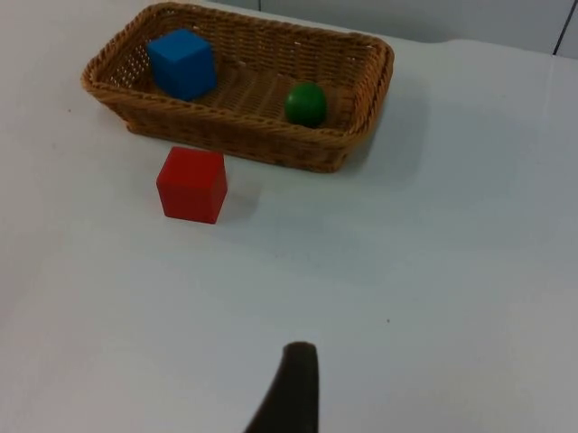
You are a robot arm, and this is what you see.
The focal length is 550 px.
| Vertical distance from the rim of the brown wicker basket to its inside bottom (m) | 0.055 |
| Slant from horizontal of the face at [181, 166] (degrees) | 2 |
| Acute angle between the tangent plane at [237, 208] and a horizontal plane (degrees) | 0 |
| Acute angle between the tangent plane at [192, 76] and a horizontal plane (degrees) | 89 |
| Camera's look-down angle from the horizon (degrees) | 48 |
